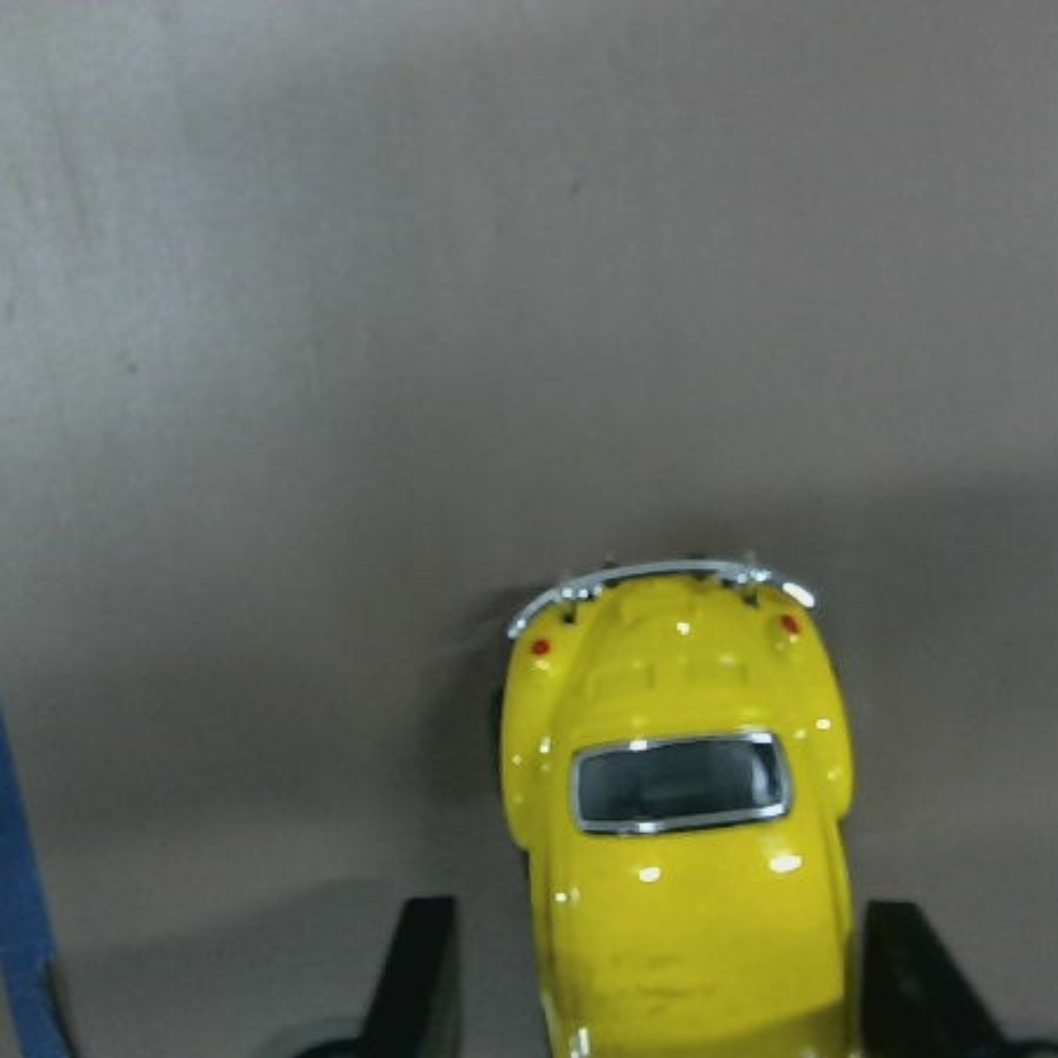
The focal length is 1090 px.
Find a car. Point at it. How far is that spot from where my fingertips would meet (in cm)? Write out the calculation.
Where the fingertips would meet: pixel (654, 958), depth ≈ 16.0 cm
Car: pixel (687, 896), depth ≈ 13.7 cm
Ahead = object depth − fingertip depth = 13.7 − 16.0 = -2.3 cm
Right of the fingertips ≈ 0.2 cm
Down from the fingertips ≈ -1.6 cm
Distance = √(ahead² + right² + down²) = √((-2.3)² + 0.2² + (-1.6)²) = 2.8 cm
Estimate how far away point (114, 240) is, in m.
0.159
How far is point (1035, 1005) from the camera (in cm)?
17.6
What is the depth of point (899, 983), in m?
0.136
